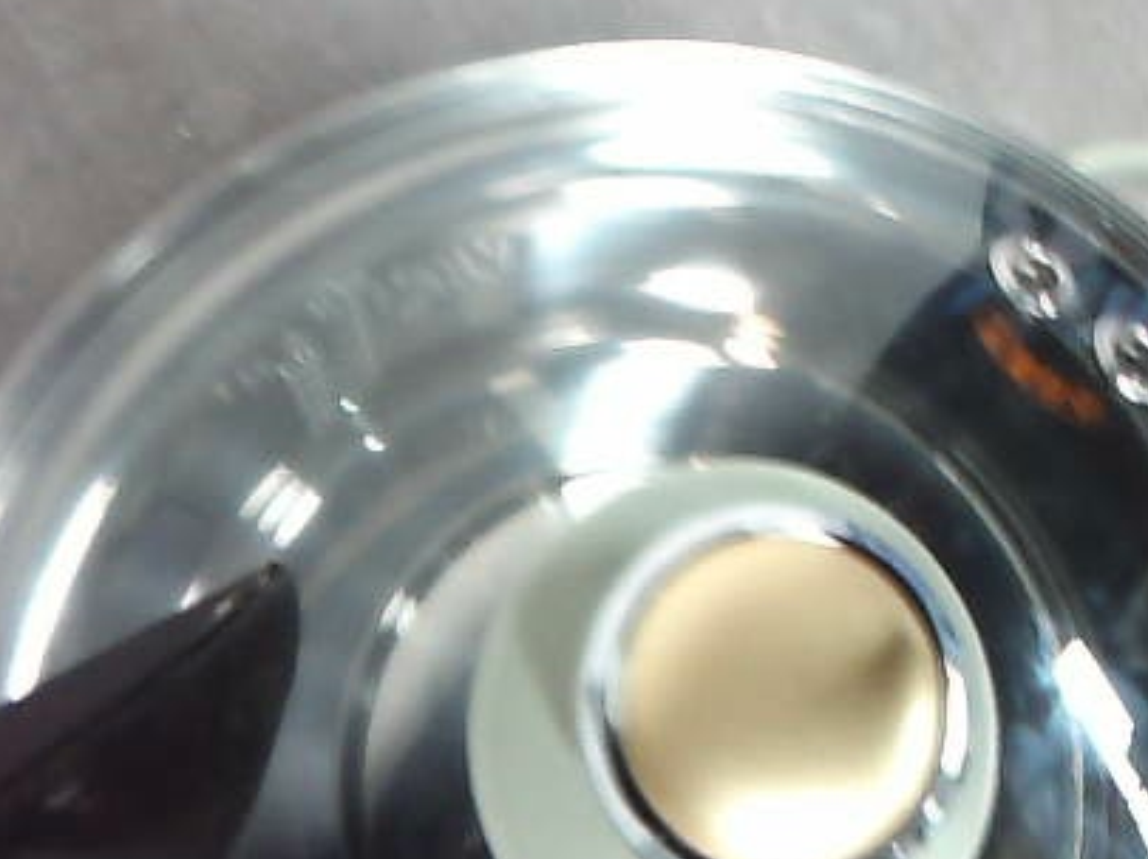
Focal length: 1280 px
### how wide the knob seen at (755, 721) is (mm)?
39 millimeters

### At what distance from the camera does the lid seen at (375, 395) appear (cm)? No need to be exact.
25 centimeters

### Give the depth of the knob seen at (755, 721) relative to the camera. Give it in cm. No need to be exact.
15 centimeters

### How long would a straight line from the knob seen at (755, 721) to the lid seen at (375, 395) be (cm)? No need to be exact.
13 centimeters

